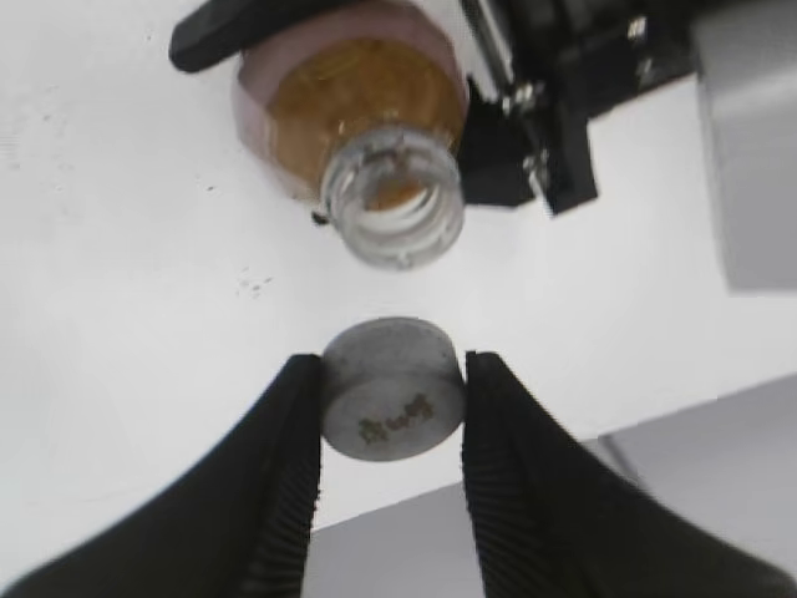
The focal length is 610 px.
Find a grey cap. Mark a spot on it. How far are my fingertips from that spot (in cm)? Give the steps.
Where the fingertips would meet: at (395, 404), depth ≈ 12.1 cm
Grey cap: at (390, 388), depth ≈ 11.2 cm
Ahead = object depth - fingertip depth = 11.2 - 12.1 = -0.9 cm
Right of the fingertips ≈ -0.1 cm
Down from the fingertips ≈ -0.5 cm
Straight-line distance = √(ahead² + right² + down²) = √((-0.9)² + (-0.1)² + (-0.5)²) = 1.0 cm
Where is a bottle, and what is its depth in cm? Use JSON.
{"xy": [355, 105], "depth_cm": 13.8}
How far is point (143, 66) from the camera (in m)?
0.295
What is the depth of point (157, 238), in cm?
34.9
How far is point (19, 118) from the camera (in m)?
0.296
